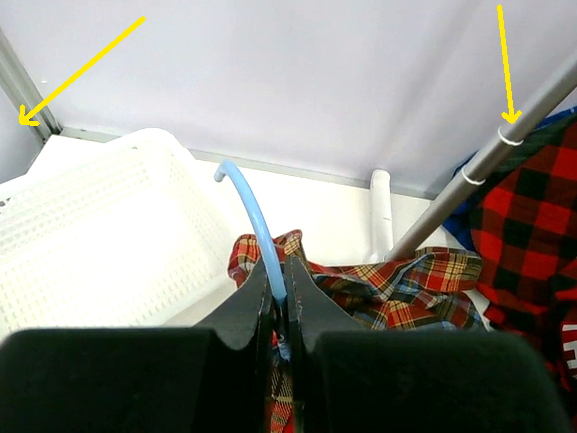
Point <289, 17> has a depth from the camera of 17 inches.
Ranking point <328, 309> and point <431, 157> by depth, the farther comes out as point <431, 157>.
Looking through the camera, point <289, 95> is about 21 inches away.
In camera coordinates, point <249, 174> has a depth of 25 inches.
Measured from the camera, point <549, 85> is 10 inches away.
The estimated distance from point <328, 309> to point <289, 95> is 19 inches.
